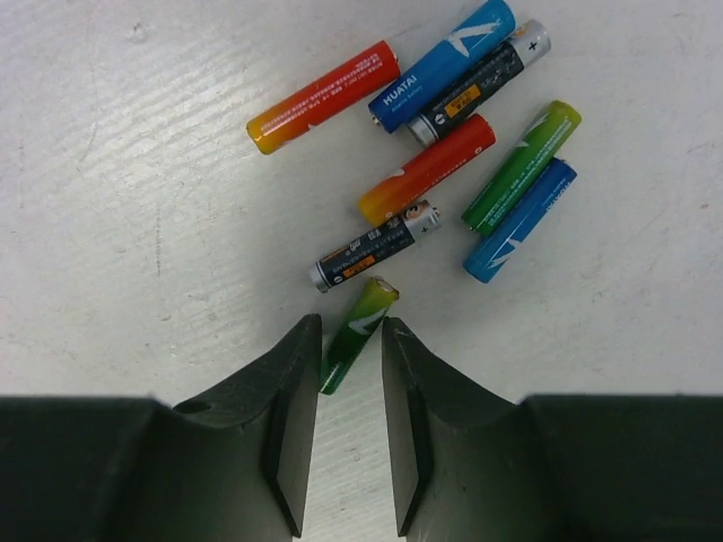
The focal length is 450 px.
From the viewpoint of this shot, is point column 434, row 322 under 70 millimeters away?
No.
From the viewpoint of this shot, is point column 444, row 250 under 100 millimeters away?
No.
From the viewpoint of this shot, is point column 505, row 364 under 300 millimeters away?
Yes.
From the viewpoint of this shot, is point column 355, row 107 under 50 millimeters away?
No.
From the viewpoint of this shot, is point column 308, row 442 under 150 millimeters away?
Yes.
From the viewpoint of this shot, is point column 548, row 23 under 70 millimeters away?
No.
